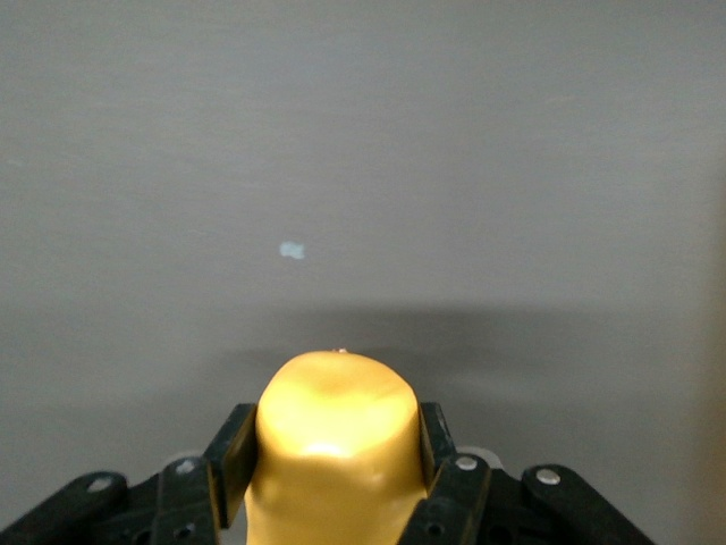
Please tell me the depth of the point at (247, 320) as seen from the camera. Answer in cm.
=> ~20.5 centimeters
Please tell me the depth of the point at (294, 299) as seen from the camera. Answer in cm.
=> ~20.5 centimeters
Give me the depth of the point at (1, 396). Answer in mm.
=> ~201 millimeters
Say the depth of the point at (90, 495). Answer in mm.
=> ~101 millimeters
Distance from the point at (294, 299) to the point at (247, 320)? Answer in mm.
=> ~24 millimeters
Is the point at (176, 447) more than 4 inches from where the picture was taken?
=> yes
